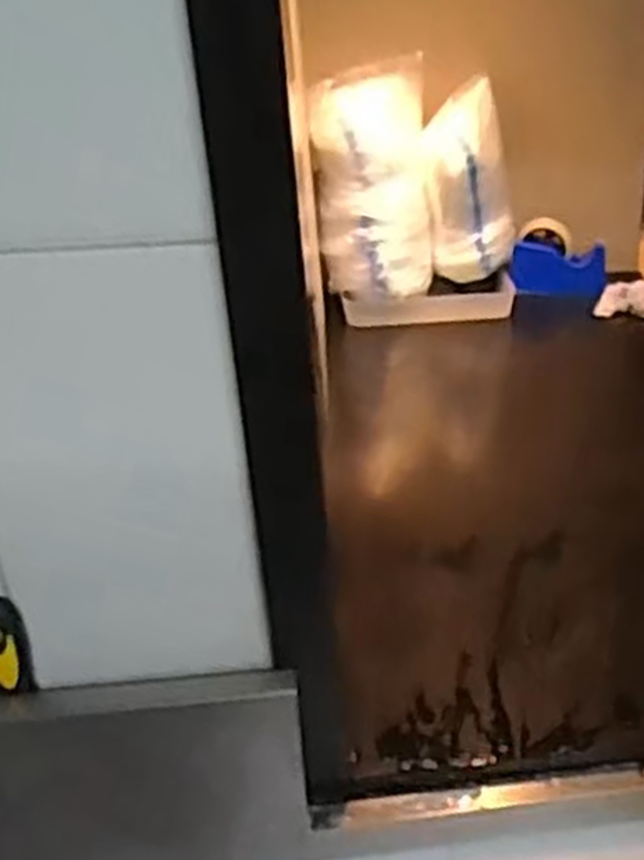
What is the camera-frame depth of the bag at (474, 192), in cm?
166.4
